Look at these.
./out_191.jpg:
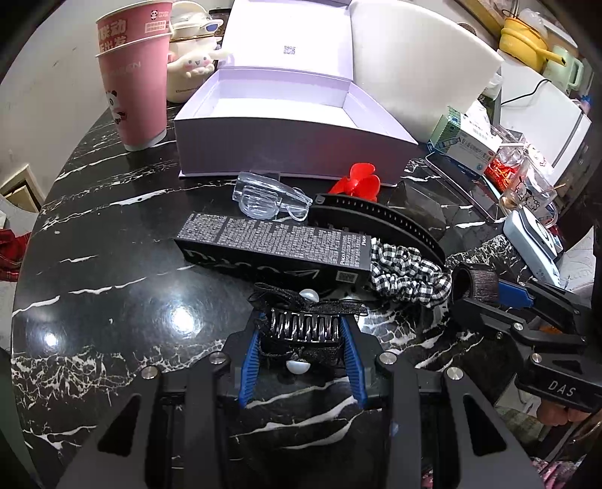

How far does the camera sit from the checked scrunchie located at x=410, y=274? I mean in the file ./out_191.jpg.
About 13.5 cm.
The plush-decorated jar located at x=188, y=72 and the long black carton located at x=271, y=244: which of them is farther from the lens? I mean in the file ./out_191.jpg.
The plush-decorated jar, I'd say.
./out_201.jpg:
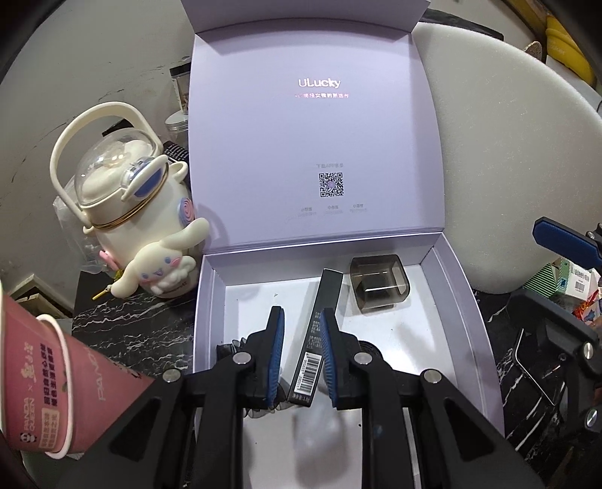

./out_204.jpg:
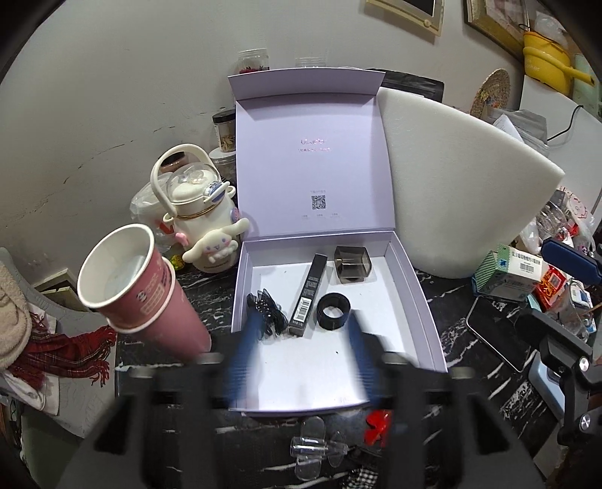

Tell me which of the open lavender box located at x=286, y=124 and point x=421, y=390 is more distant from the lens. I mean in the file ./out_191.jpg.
The open lavender box located at x=286, y=124.
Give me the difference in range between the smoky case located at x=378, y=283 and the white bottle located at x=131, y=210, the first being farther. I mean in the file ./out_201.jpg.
The smoky case located at x=378, y=283 is 6.2 cm farther back.
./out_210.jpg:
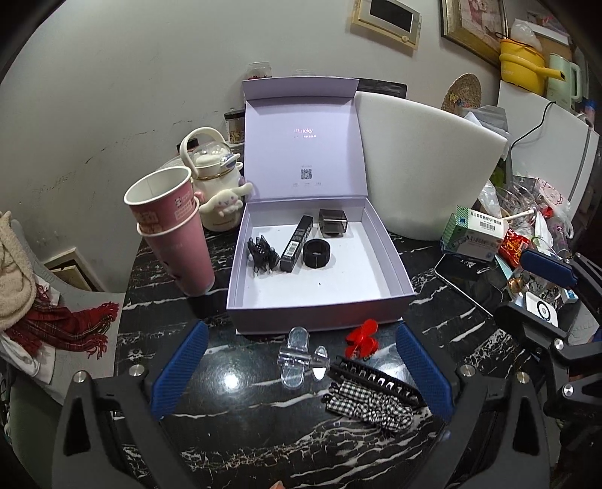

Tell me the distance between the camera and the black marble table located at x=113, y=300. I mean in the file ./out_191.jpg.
11.3 cm.
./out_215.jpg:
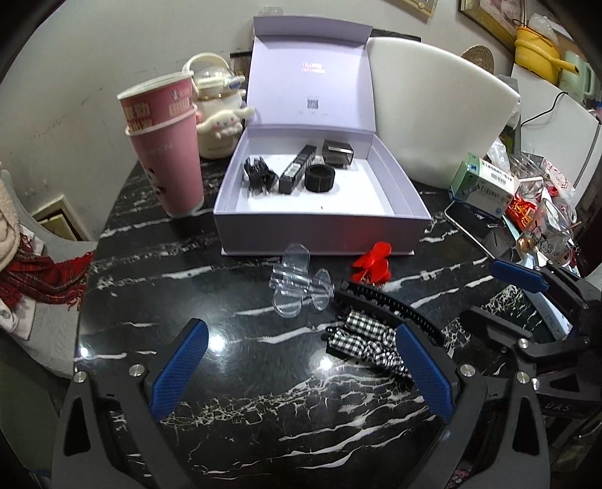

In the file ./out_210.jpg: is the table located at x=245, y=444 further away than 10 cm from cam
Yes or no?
yes
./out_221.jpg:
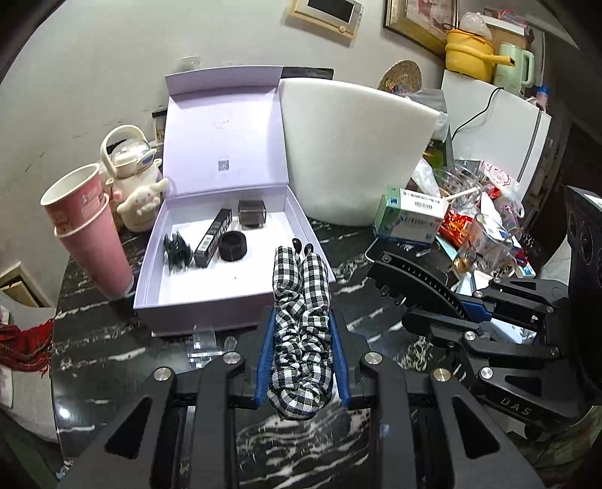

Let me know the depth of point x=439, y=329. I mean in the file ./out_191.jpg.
Approximately 14.3 cm.
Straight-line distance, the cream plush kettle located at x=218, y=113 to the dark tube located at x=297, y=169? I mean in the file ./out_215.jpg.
approx 15.7 cm
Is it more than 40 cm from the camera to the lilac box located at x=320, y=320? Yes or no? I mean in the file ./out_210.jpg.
no
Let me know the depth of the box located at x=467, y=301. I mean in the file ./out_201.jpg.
Its depth is about 15.9 cm.
